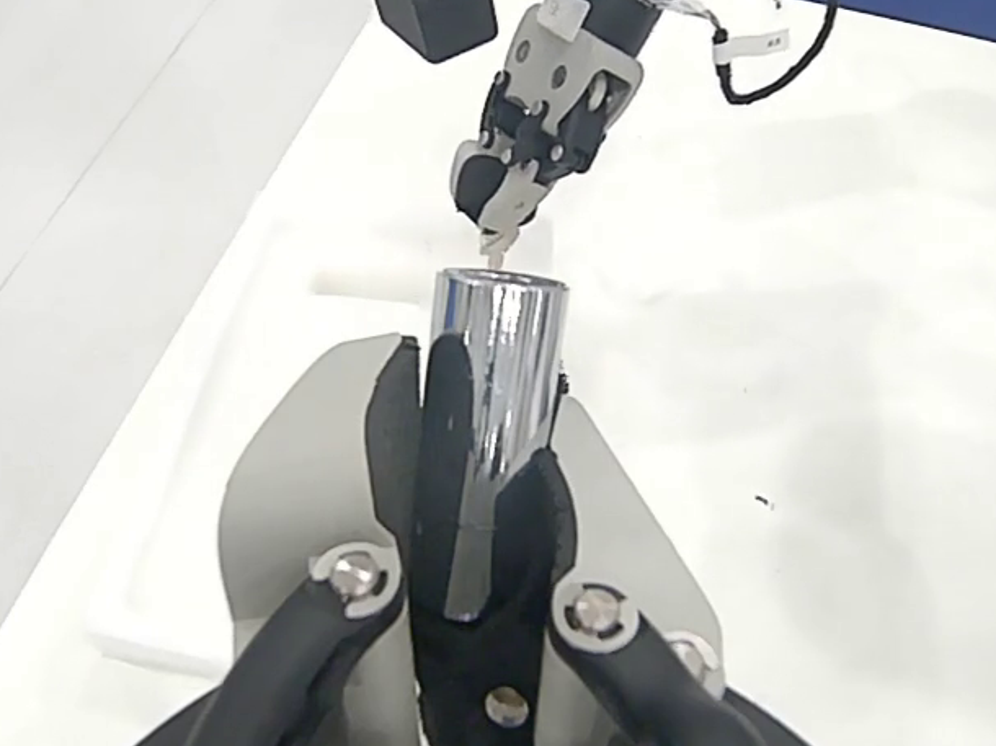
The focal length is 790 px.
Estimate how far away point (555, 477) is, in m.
0.104
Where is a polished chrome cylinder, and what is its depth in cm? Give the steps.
Position in the image: (492, 390)
Endpoints: (471, 617), (503, 271)
Size in pixels = √((503 − 471)² + (617 − 271)²) = 347 px
Actual size ≈ 4.8 cm
Depth = focal length × actual size / size in pixels = 790 × 4.8 / 347 = 10.9 cm
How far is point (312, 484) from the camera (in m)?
0.093
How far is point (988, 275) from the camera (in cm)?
55.8
